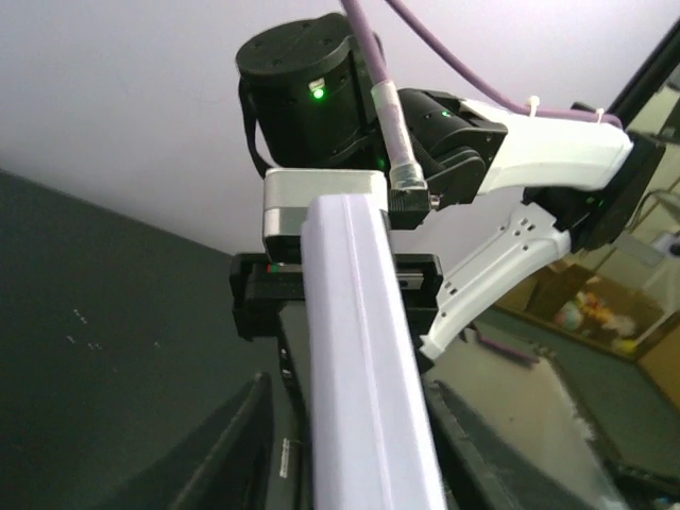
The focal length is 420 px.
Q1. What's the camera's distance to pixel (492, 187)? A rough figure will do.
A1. Approximately 31 centimeters.

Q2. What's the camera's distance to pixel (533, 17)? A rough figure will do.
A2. Approximately 57 centimeters.

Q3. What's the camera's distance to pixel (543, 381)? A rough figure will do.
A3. Approximately 80 centimeters.

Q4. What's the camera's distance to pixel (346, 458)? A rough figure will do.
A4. Approximately 7 centimeters.

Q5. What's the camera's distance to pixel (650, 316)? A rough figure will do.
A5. Approximately 290 centimeters.

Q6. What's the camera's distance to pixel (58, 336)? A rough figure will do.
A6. Approximately 43 centimeters.

